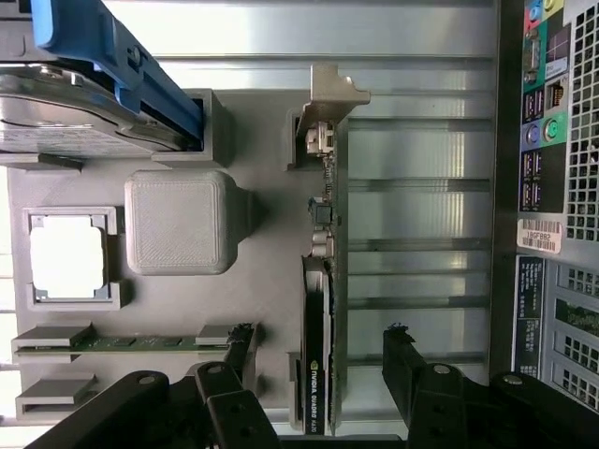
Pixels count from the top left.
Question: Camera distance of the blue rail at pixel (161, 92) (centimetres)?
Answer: 13.6

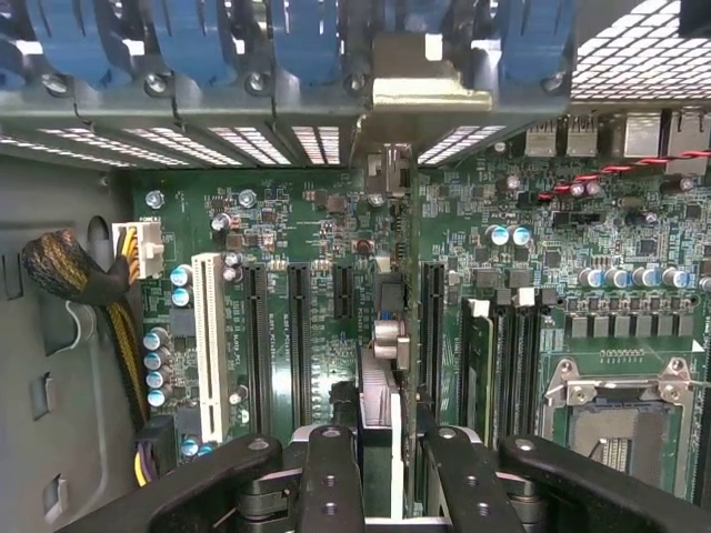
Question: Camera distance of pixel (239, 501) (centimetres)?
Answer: 9.4

